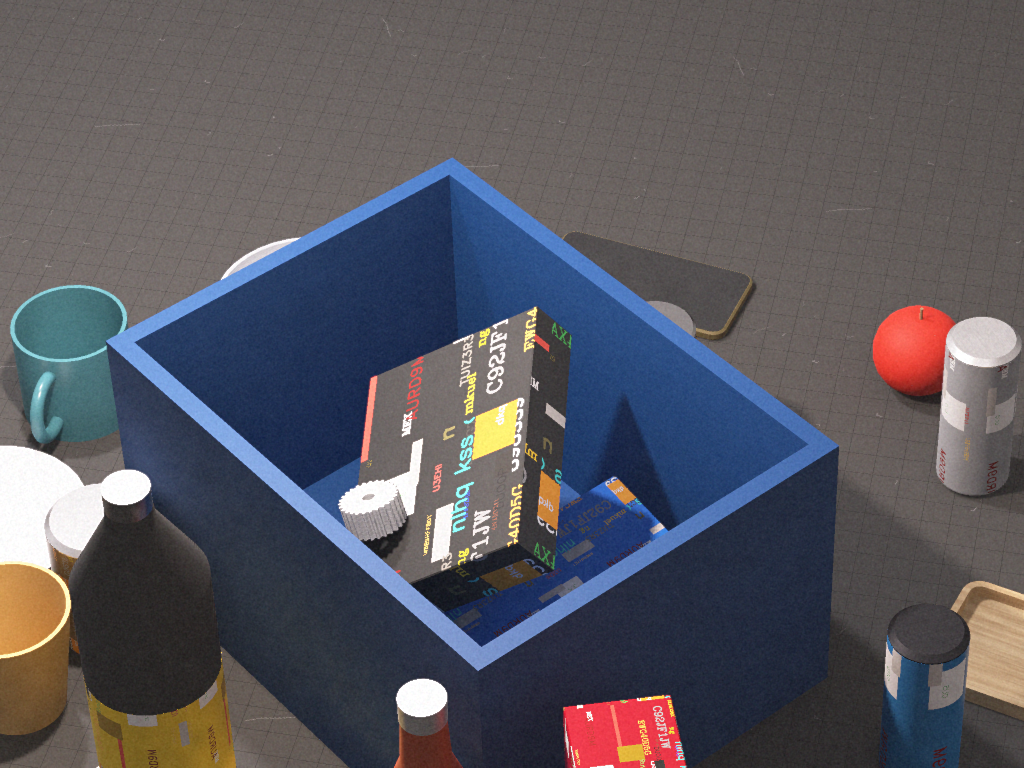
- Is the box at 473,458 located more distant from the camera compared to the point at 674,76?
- No
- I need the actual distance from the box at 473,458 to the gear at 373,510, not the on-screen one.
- Roughly 7 centimetres
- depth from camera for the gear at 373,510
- Roughly 214 centimetres
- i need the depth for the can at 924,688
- Roughly 210 centimetres
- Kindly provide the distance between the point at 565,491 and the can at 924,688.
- Roughly 39 centimetres
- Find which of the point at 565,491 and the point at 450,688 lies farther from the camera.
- The point at 565,491
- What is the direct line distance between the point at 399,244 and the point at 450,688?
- Roughly 43 centimetres
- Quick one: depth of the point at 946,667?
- Roughly 209 centimetres
